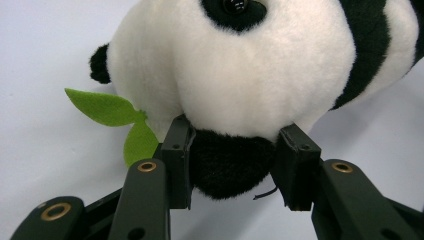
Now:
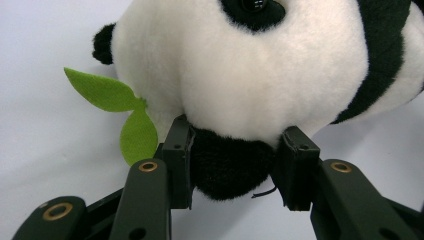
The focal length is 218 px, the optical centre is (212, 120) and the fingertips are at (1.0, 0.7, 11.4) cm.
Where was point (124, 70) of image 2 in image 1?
[122, 86]
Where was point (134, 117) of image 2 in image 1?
[135, 129]
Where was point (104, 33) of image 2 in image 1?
[99, 54]
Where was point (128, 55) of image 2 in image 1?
[124, 71]
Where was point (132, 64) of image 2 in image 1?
[129, 79]
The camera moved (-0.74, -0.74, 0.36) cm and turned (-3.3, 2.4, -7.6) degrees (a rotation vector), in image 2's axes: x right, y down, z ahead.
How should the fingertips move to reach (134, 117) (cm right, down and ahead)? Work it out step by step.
In image 1: (135, 129)
Lens distortion: small
Corrected for the turn = (135, 129) rotated by (3.3, -2.4, 7.6) degrees = (125, 105)
Parallax in y = 105 - 117 = -12 px
Pixels from centre = 105 - 120 = -15 px
Depth = (focal length · move down - pixels from centre · move ahead) / parallax = (218 · (-0.74) - (-15) · 0.36) / (-12) = (-161.32 - (-5.4)) / (-12) = -155.92 / (-12) = 13.0 cm
Right of the camera = (x - centre x) · depth / focal length = (134 - 212) · 13.0 / 218 = -4.7 cm
Down from the camera = (y - centre y) · depth / focal length = (117 - 120) · 13.0 / 218 = -0.2 cm
From the fingertips = (right, down, depth) - fingertips = (-4.7, -0.2, 13.0) - (1.0, 0.7, 11.4) = (-5.7, -0.9, 1.6) cm
Is that point where the fingertips would close? no
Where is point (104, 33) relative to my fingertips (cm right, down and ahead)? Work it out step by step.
In image 1: (99, 54)
Lens distortion: small
Corrected for the turn = (99, 54) rotated by (3.3, -2.4, 7.6) degrees = (96, 23)
Parallax in y = 23 - 33 = -10 px
Pixels from centre = 23 - 120 = -97 px
Depth = (focal length · move down - pixels from centre · move ahead) / parallax = (218 · (-0.74) - (-97) · 0.36) / (-10) = (-161.32 - (-34.92)) / (-10) = -126.4 / (-10) = 12.6 cm
Right of the camera = (x - centre x) · depth / focal length = (104 - 212) · 12.6 / 218 = -6.2 cm
Down from the camera = (y - centre y) · depth / focal length = (33 - 120) · 12.6 / 218 = -5.0 cm
From the fingertips = (right, down, depth) - fingertips = (-6.2, -5.0, 12.6) - (1.0, 0.7, 11.4) = (-7.2, -5.7, 1.2) cm
Is that point where the fingertips would close? no
